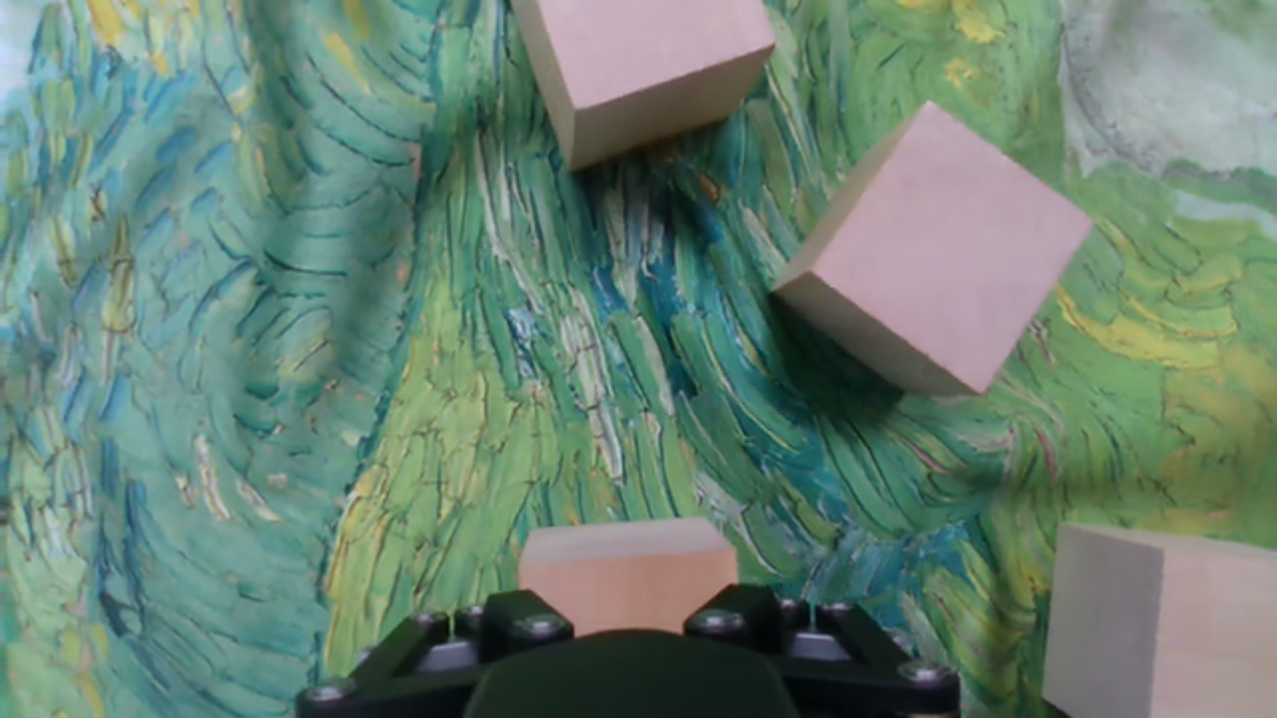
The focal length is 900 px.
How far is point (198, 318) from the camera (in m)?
0.284
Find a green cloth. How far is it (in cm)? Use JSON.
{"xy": [384, 346], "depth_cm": 28.8}
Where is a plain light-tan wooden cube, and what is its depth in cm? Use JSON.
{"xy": [1164, 599], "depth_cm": 24.5}
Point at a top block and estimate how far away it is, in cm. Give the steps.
Position in the image: (924, 270)
Edge pixels: (864, 361), (1004, 157)
Apparent size = √((1004 − 864)² + (361 − 157)²) = 247 px
Actual size ≈ 7.1 cm
Depth = focal length × actual size / apparent size = 900 × 7.1 / 247 = 25.9 cm
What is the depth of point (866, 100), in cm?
30.2
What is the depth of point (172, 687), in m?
0.278
